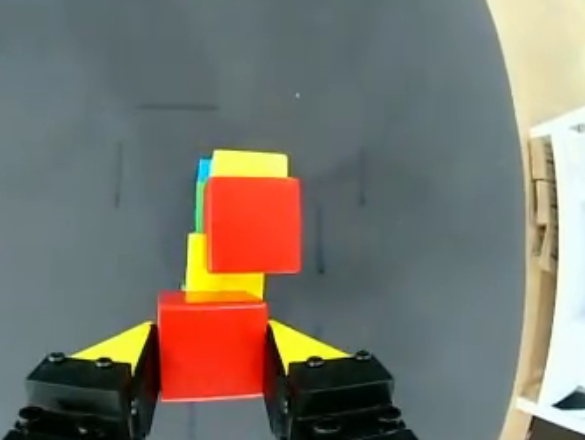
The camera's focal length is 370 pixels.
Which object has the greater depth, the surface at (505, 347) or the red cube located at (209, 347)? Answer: the surface at (505, 347)
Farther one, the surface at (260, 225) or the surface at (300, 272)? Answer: the surface at (300, 272)
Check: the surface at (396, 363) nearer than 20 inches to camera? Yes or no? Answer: yes
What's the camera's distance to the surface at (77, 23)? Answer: 8.1 inches
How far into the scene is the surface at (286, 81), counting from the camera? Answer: 9.7 inches
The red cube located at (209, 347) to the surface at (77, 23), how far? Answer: 9.6 inches
